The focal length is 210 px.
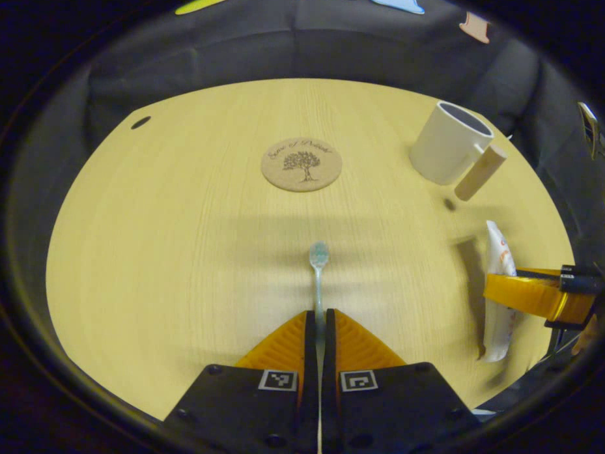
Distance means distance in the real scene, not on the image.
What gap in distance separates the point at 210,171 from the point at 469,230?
1.066 ft

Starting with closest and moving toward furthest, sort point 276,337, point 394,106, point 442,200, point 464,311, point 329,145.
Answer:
1. point 276,337
2. point 464,311
3. point 442,200
4. point 329,145
5. point 394,106

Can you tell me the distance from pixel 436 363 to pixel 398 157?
0.283m

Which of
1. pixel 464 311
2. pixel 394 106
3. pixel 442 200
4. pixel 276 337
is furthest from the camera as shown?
pixel 394 106

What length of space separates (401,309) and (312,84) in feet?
1.711

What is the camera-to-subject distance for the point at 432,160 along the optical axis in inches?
7.77

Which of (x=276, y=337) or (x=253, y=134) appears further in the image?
(x=253, y=134)

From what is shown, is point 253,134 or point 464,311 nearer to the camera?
point 464,311

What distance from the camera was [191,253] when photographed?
0.588 feet

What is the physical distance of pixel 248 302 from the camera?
0.159 metres

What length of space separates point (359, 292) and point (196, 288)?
143mm

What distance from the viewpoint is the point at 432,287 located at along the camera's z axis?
161 mm

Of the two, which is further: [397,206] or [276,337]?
[397,206]

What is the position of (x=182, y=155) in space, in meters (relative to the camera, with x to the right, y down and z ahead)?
(-0.175, -0.116, 0.249)

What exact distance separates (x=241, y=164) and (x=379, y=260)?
197 millimetres

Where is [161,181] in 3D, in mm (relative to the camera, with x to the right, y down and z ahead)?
(-188, -68, 226)

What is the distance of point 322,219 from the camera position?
0.648 ft

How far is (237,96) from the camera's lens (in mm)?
353

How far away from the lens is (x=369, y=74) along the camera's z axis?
1.477 ft

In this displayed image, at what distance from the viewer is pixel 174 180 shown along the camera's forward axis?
22.5cm

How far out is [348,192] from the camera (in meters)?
0.214

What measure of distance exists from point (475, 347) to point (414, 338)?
0.088 metres

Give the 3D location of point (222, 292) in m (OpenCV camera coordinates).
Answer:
(-0.070, 0.063, 0.162)
